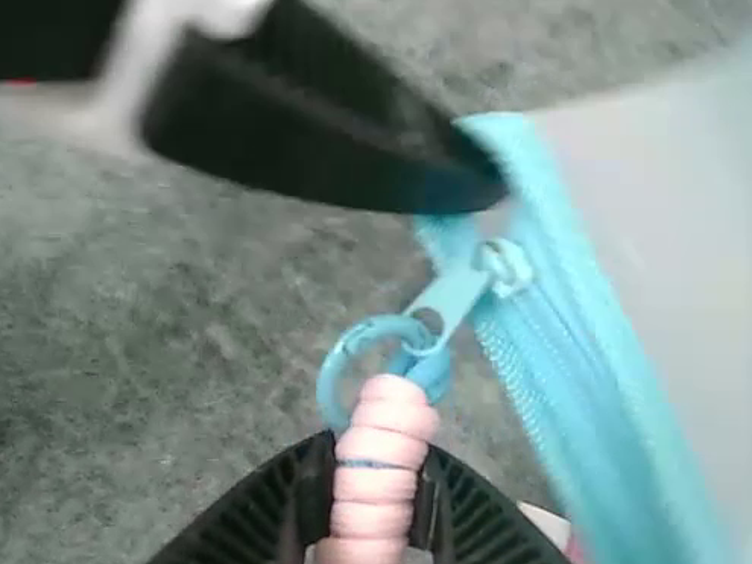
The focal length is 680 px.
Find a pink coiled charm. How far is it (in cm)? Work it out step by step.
Location: (369, 485)
Edge pixels: (335, 480), (413, 498)
Size in the image = sqrt((413 - 335)^2 + (498 - 480)^2) = 80 px
Actual size ≈ 1.5 cm
Distance from the camera = focal length * actual size / size in the image = 680 * 1.5 / 80 = 12.8 cm
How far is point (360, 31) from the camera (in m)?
0.256
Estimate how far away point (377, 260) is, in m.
0.245
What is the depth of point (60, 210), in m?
0.231
